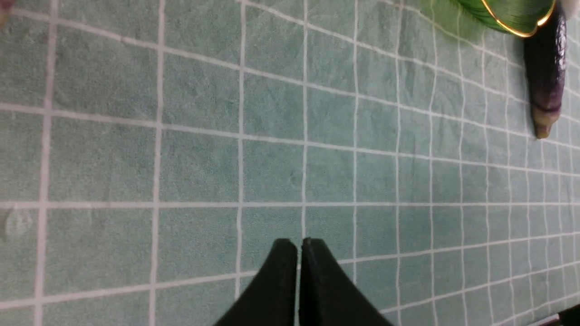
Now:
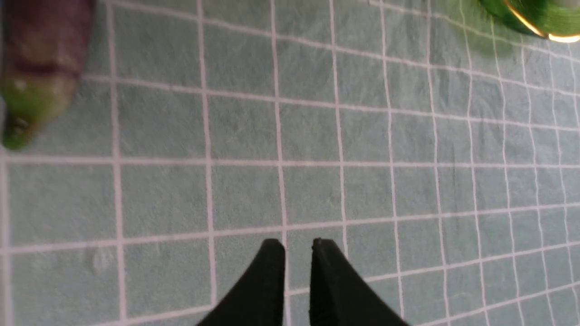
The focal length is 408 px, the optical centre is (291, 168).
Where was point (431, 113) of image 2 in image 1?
[396, 103]
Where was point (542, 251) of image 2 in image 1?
[487, 246]
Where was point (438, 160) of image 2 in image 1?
[400, 150]
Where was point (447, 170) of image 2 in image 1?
[407, 160]
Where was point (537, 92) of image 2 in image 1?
[493, 96]
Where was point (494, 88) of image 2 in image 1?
[456, 86]
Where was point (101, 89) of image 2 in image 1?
[37, 29]
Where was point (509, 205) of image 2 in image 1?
[461, 200]
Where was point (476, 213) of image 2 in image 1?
[431, 204]
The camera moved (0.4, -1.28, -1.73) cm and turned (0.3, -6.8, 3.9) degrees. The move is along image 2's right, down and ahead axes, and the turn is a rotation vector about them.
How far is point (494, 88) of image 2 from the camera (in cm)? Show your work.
In image 1: (456, 86)
Lens distortion: small
Without the rotation = (456, 86) rotated by (-0.3, 6.8, -3.9) degrees = (509, 70)
Parallax in y = 70 − 88 = -18 px
Pixels from centre = 70 − 168 = -98 px
Depth = (focal length × move down − pixels from centre × move ahead) ÷ parallax = (408 × (-1.28) − (-98) × (-1.73)) ÷ (-18) = (-522.24 − 169.54) ÷ (-18) = -691.78 ÷ (-18) = 38.4 cm
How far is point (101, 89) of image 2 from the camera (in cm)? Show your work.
In image 1: (37, 29)
Lens distortion: small
Without the rotation = (37, 29) rotated by (-0.3, 6.8, -3.9) degrees = (92, 55)
Parallax in y = 55 − 89 = -34 px
Pixels from centre = 55 − 168 = -113 px
Depth = (focal length × move down − pixels from centre × move ahead) ÷ parallax = (408 × (-1.28) − (-113) × (-1.73)) ÷ (-34) = (-522.24 − 195.49) ÷ (-34) = -717.73 ÷ (-34) = 21.1 cm
